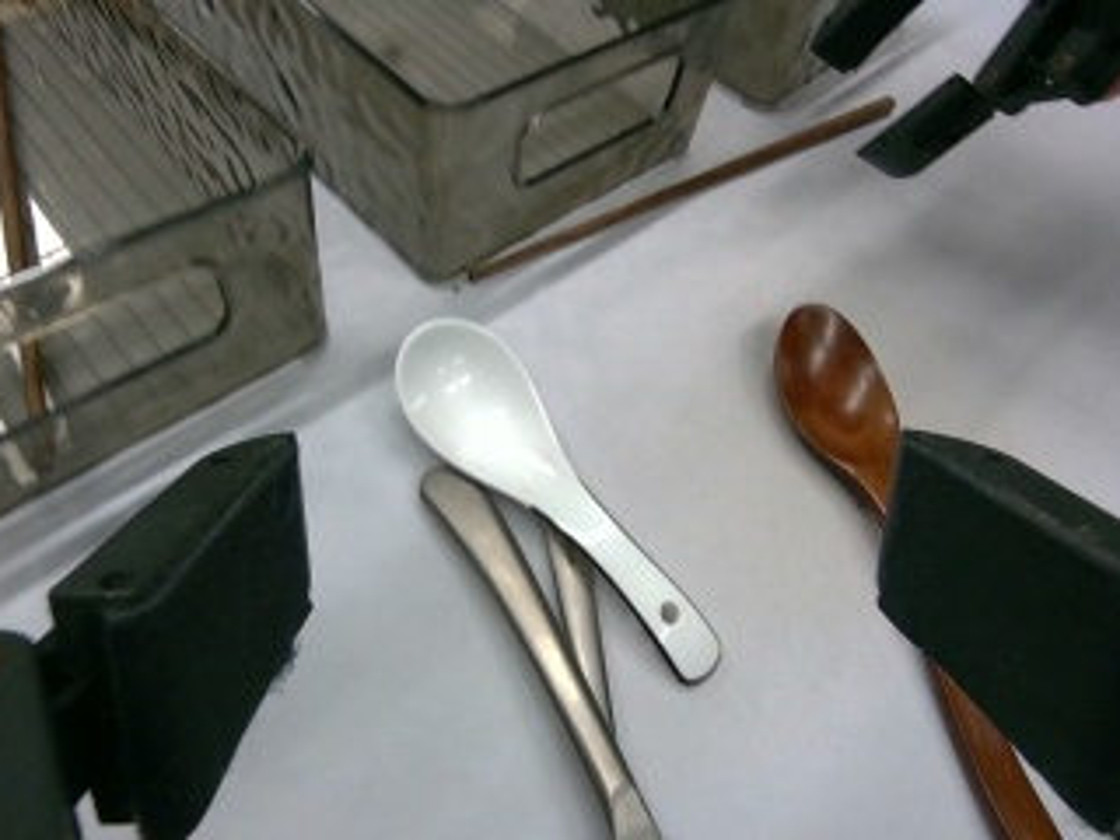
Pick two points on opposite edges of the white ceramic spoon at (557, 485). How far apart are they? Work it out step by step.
Actual size ≈ 13.3 cm
Opposite edges: (408, 336), (720, 648)
Size in the image = sqrt((720 - 408)^2 + (648 - 336)^2) = 441 px
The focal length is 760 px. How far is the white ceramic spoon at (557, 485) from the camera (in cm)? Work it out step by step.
Depth = focal length * actual size / size in the image = 760 * 13.3 / 441 = 22.9 cm
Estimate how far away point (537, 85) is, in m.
0.235
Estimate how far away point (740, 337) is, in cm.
29.0
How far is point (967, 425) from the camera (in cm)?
28.1
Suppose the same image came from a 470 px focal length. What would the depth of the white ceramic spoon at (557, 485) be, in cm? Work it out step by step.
Depth = focal length * actual size / size in the image = 470 * 13.3 / 441 = 14.2 cm
